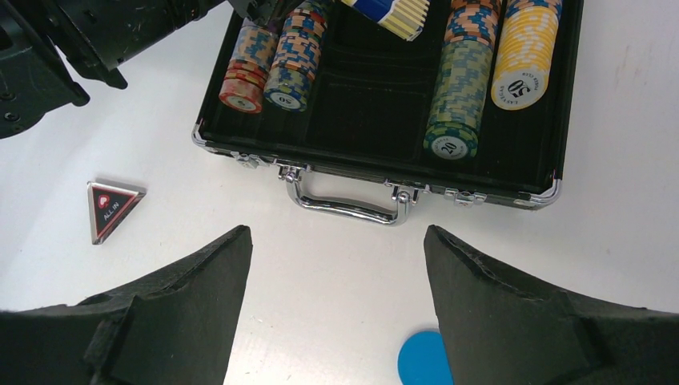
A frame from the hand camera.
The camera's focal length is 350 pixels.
Where in the image can you see a blue token? Answer "can't see it" if you can't see it. Answer: (422, 361)
Report the depth value at the spot at (66, 32). Round it. Say it as you would aloud. Answer: seventeen centimetres
